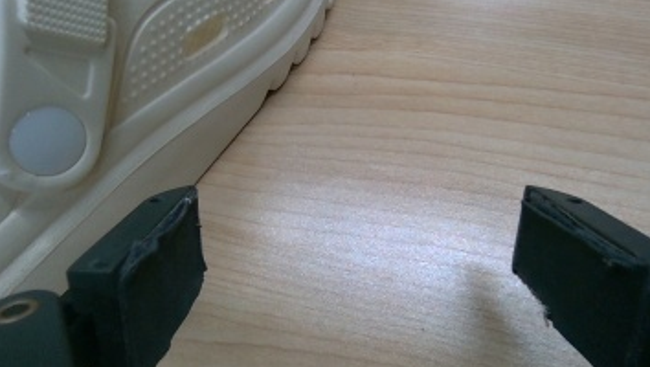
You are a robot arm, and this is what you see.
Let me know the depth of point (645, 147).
132 millimeters.
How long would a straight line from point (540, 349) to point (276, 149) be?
104 millimeters.
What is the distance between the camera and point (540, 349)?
109 millimeters.
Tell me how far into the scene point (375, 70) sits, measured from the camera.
160 millimeters.
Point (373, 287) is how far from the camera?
122 millimeters.
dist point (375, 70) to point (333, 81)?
18 millimeters.
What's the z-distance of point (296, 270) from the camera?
127 millimeters.
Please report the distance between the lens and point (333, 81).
160 millimeters.
